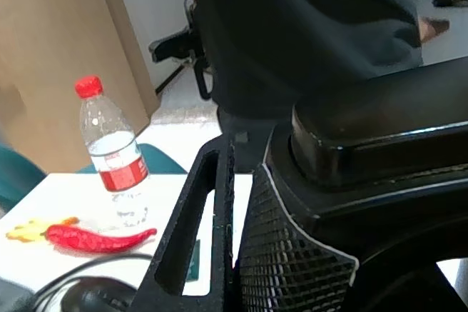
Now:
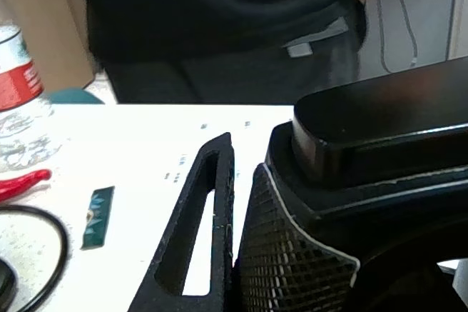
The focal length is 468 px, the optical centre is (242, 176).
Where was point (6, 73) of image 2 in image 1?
[127, 165]
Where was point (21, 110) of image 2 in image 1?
[135, 187]
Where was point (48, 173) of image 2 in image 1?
[155, 230]
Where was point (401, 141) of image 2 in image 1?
on the gripper
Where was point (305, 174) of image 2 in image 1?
on the gripper
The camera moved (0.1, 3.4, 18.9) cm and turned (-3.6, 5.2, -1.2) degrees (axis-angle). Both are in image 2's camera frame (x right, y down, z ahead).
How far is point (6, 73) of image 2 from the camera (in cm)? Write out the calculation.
Same point in image 1: (127, 165)
Lens distortion: small
Corrected for the turn = (127, 165) rotated by (3.6, -5.2, 1.2) degrees = (81, 132)
Shift in x = 81 - 6 = 75 px
Pixels from centre = 81 - 242 = -161 px
Depth = (focal length * move right - pixels from centre * move ahead) / shift = (468 * 0.1 - (-161) * 18.9) / 75 = (46.8 - (-3042.9)) / 75 = 3089.7 / 75 = 41.2 cm
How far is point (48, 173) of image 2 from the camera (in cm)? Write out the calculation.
Same point in image 1: (155, 230)
Lens distortion: small
Corrected for the turn = (155, 230) rotated by (3.6, -5.2, 1.2) degrees = (110, 199)
Shift in x = 110 - 48 = 62 px
Pixels from centre = 110 - 242 = -132 px
Depth = (focal length * move right - pixels from centre * move ahead) / shift = (468 * 0.1 - (-132) * 18.9) / 62 = (46.8 - (-2494.8)) / 62 = 2541.6 / 62 = 41.0 cm
